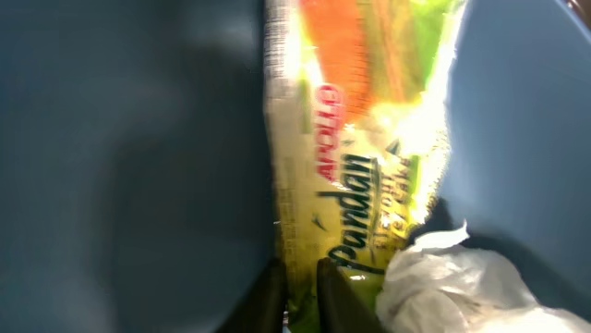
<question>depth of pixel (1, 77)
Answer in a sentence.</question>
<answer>In camera coordinates, pixel (1, 77) has a depth of 0.093 meters.</answer>
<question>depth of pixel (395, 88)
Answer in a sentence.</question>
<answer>In camera coordinates, pixel (395, 88) has a depth of 0.096 meters.</answer>
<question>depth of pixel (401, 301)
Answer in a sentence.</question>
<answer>In camera coordinates, pixel (401, 301) has a depth of 0.098 meters.</answer>
